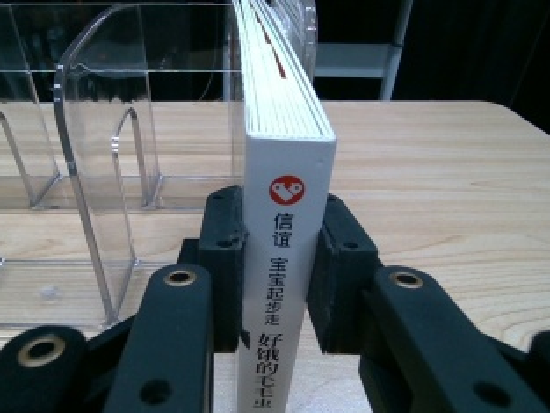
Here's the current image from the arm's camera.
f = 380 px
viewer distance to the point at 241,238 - 7.7 centimeters
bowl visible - 0
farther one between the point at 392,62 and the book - the point at 392,62
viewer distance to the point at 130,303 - 19.0 centimeters
